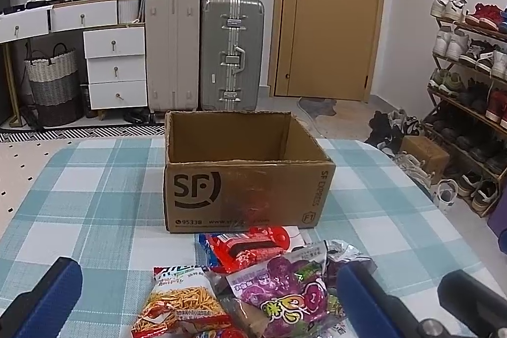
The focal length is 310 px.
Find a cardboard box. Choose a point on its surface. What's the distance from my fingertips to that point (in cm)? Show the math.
Where the fingertips would meet: at (210, 252), depth ≈ 13.1 cm
Cardboard box: at (237, 170), depth ≈ 42.3 cm
Forward = object depth - fingertip depth = 42.3 - 13.1 = 29.2 cm
Right of the fingertips ≈ 3.7 cm
Down from the fingertips ≈ -3.8 cm
Distance = √(forward² + right² + down²) = √(29.2² + 3.7² + (-3.8)²) = 29.7 cm
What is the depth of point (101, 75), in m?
2.059
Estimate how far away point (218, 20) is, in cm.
192.4
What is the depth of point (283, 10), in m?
2.635
